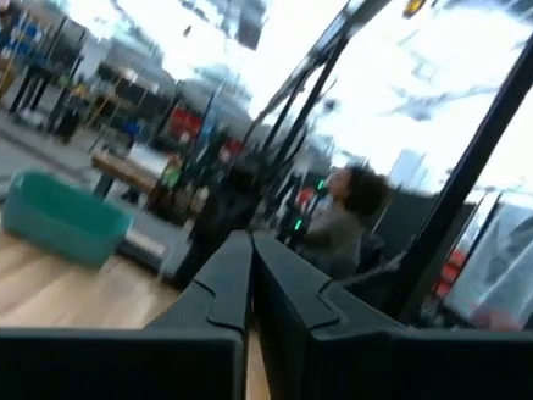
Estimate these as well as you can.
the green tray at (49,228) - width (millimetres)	185
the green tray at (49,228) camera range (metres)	0.621
